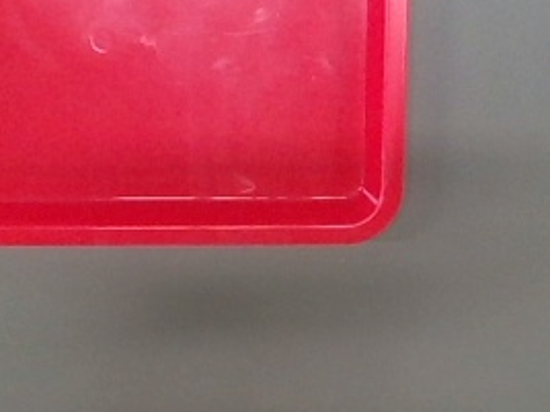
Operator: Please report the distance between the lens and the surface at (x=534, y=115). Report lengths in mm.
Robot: 535
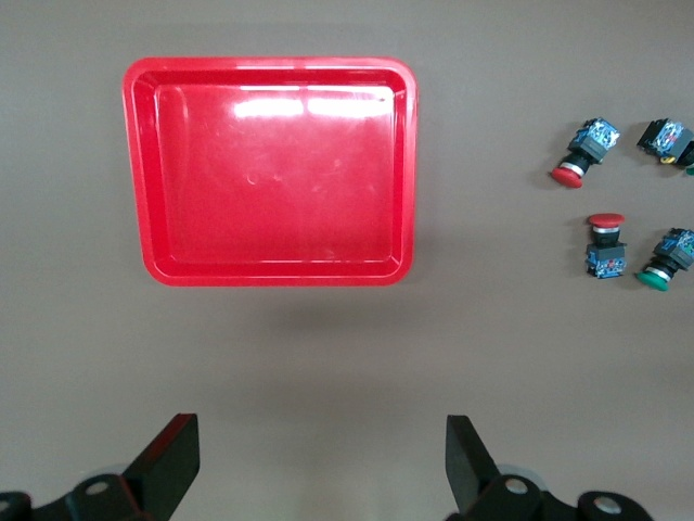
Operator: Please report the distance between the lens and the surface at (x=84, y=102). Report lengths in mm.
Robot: 496
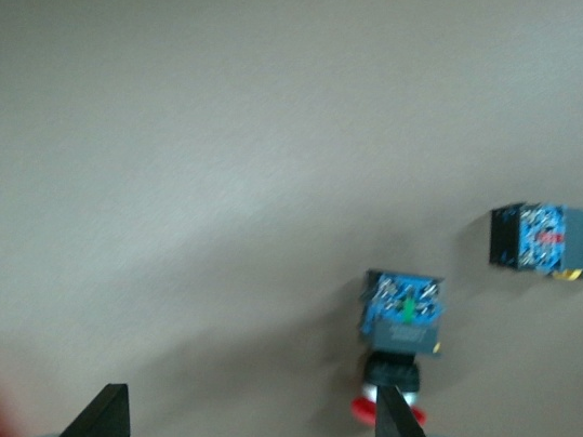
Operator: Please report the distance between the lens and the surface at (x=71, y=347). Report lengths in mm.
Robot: 221
